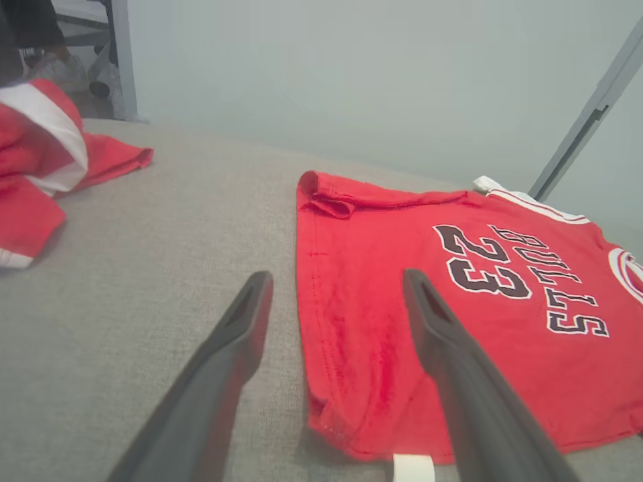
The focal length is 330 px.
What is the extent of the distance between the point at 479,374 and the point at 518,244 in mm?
349

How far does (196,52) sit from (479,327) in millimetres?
725

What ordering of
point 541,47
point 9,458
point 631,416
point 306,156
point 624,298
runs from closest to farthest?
point 9,458
point 631,416
point 624,298
point 306,156
point 541,47

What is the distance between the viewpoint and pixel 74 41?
1.427 m

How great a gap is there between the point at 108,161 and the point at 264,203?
5.96 inches

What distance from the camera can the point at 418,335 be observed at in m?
0.084

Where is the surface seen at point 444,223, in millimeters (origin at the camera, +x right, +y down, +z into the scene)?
(134, -19, 351)

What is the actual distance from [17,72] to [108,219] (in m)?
1.590

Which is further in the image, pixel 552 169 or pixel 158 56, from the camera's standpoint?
pixel 552 169

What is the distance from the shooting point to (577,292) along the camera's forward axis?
0.306 metres

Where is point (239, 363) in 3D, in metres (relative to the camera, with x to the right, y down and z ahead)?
(-0.019, 0.028, 0.075)

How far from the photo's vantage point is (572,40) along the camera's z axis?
633 millimetres

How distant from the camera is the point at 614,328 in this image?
277 millimetres

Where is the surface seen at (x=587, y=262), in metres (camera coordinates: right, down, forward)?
(0.312, 0.024, 0.360)

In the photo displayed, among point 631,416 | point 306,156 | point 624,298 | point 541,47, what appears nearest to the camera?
point 631,416

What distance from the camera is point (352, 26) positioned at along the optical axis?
2.110 ft

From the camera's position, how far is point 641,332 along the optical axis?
10.89 inches

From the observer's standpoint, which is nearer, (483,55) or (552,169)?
(483,55)

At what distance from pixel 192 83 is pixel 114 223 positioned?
55.9cm

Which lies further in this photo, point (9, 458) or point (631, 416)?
point (631, 416)

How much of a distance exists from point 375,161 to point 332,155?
0.345 ft

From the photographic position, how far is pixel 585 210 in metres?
0.866

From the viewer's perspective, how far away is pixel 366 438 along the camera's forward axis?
16.4cm
